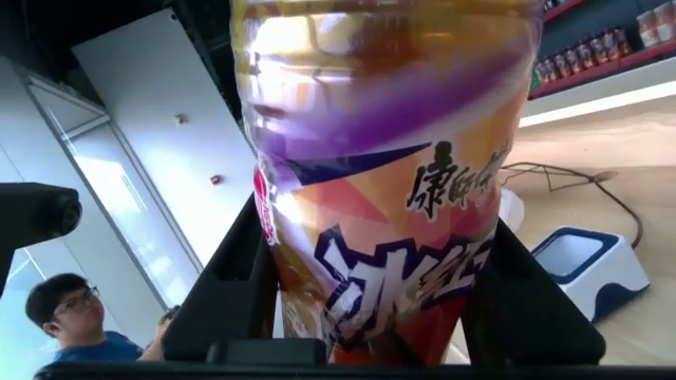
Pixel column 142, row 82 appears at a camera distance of 356 centimetres.
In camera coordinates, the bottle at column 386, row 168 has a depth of 6 centimetres.
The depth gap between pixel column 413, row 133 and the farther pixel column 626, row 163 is 58 centimetres.
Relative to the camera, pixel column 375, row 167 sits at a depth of 6 centimetres.
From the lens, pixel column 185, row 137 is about 366 centimetres away.
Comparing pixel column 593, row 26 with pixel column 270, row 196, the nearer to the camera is pixel column 270, row 196.
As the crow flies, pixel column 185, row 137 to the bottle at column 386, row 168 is 398 centimetres.
